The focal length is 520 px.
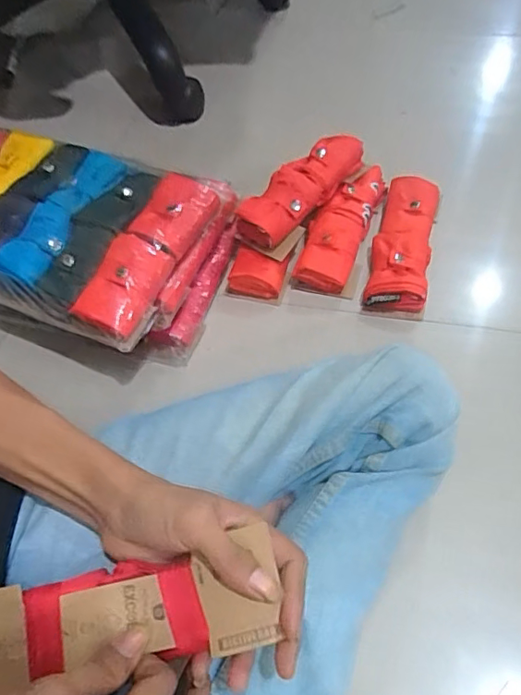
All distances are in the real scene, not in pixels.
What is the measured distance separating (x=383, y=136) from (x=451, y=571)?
1.154m

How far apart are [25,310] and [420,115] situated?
1074 millimetres

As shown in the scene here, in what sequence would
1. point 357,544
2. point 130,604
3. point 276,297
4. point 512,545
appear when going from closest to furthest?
1. point 130,604
2. point 357,544
3. point 512,545
4. point 276,297

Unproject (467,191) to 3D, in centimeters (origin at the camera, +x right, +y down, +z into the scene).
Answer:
(55.7, -40.8, 140.6)

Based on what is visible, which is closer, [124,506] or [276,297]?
[124,506]

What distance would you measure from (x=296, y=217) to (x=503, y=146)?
938 mm

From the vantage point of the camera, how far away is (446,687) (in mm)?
367

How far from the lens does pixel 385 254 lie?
1.940 feet

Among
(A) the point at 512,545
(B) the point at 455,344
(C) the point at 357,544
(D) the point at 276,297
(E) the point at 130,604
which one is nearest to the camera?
(E) the point at 130,604

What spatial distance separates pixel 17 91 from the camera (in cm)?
99.5

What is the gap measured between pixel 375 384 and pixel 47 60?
3.216ft

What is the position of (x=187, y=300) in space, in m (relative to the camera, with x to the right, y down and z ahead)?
(-0.077, -0.046, 0.579)

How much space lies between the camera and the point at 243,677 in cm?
27.9

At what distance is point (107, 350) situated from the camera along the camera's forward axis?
1.971ft

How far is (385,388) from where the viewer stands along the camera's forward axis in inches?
15.24

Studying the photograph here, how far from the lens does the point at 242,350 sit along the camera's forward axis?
0.581 metres

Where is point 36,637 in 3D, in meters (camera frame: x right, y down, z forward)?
(-0.136, 0.177, 0.307)

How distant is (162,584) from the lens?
0.310 m

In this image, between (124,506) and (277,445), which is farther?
(277,445)

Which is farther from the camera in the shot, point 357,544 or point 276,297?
point 276,297

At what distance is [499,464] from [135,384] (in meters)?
0.387

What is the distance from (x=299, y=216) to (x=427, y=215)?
0.513 feet

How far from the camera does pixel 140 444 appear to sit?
39.4 cm
